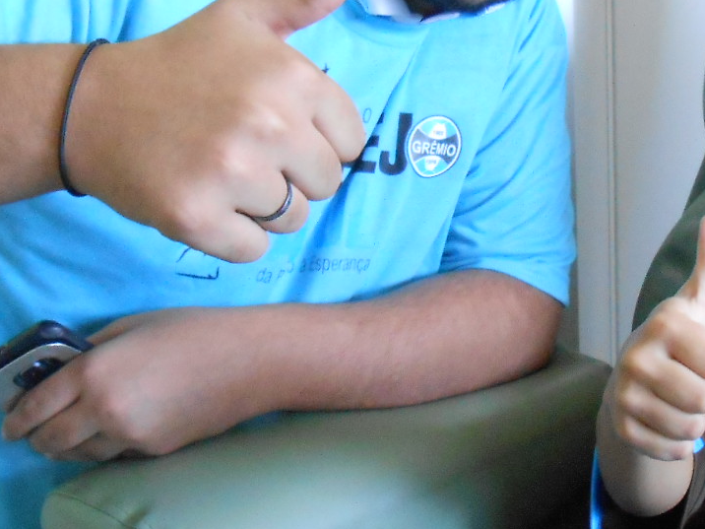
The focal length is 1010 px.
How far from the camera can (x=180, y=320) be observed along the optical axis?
809 mm

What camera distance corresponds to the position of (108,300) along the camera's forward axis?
89 cm

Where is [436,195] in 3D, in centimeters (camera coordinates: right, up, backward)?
(8, 7, -96)

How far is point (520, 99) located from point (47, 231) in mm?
457

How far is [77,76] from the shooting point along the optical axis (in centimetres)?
57

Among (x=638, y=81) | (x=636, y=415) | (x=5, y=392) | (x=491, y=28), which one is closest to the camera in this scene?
(x=636, y=415)

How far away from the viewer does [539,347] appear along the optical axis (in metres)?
0.94

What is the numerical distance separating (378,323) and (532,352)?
16 cm

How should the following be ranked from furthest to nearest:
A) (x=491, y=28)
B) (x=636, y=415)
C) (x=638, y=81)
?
(x=638, y=81)
(x=491, y=28)
(x=636, y=415)

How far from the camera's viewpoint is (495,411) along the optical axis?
0.83 meters

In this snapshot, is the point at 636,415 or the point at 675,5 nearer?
the point at 636,415

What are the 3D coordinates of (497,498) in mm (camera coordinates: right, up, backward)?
(113, -180, -782)

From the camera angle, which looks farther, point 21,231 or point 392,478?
point 21,231

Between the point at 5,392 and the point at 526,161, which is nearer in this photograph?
the point at 5,392

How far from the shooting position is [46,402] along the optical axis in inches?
30.1

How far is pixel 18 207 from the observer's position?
0.85 metres

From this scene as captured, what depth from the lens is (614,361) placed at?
4.23ft

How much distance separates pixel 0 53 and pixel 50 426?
289mm

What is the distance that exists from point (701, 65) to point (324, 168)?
30.2 inches

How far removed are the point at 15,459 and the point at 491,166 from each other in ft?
1.64

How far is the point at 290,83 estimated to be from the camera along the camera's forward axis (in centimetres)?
53

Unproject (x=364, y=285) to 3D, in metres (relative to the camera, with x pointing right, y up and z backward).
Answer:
(0.01, -0.02, -0.96)

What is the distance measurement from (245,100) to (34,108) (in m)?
0.13
